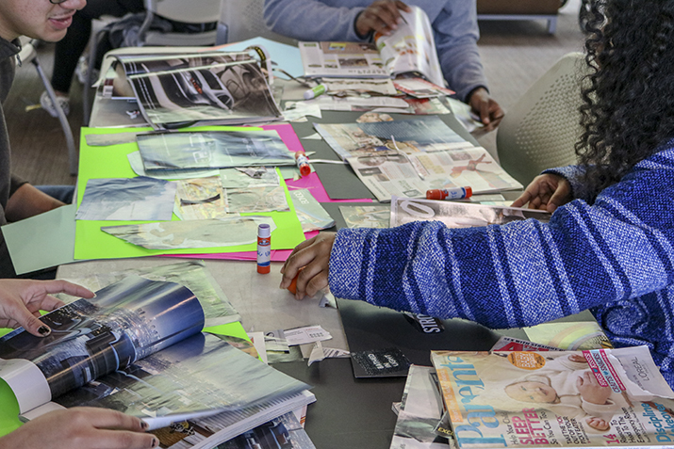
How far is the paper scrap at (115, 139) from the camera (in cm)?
144.6
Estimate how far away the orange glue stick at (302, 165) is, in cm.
136.9
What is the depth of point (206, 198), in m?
1.228
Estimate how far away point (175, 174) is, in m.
1.321
